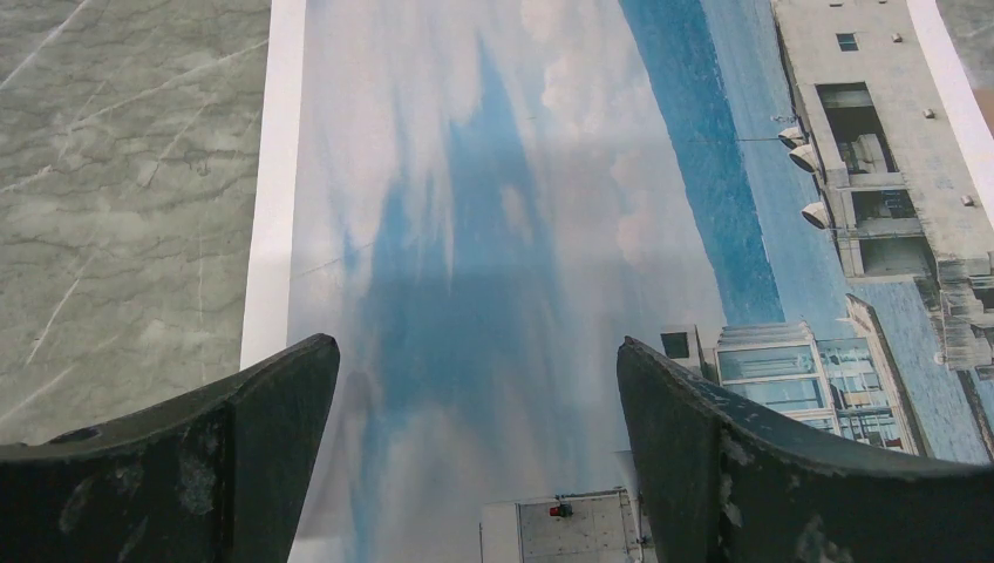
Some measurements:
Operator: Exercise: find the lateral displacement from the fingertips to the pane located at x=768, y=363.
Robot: Relative to the jaws, the side-to-side position of the pane located at x=768, y=363 is 101 mm to the right.
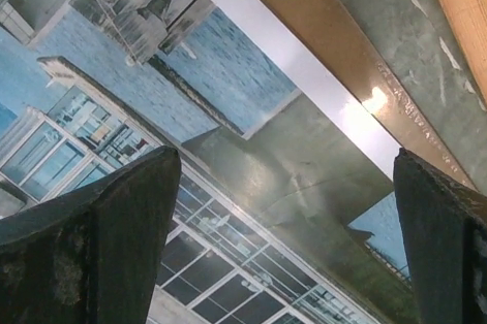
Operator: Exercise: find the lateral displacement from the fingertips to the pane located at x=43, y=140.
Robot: Relative to the jaws, the side-to-side position of the pane located at x=43, y=140 is 106 mm to the left.
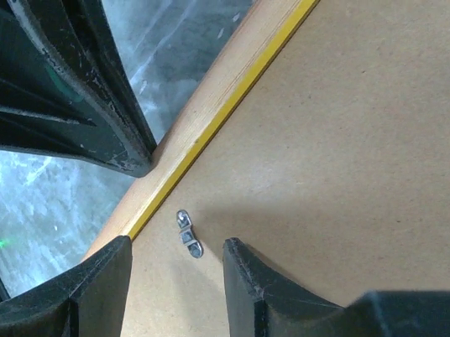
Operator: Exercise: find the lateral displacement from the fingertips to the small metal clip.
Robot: Relative to the jaws, the side-to-side position of the small metal clip is 5 mm to the right.
